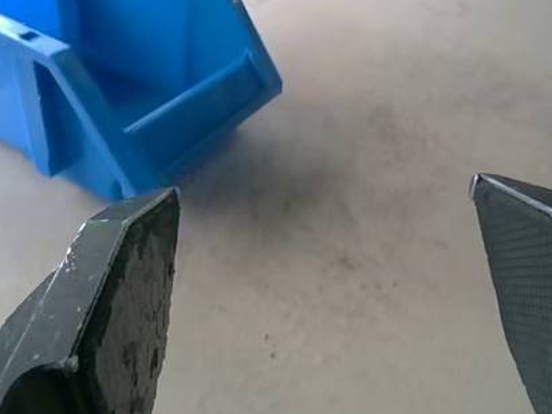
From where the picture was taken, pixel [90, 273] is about 6.9 cm away.
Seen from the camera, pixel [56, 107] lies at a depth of 22.6 cm.
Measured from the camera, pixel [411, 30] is 45.8 cm away.
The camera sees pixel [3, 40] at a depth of 21.0 cm.
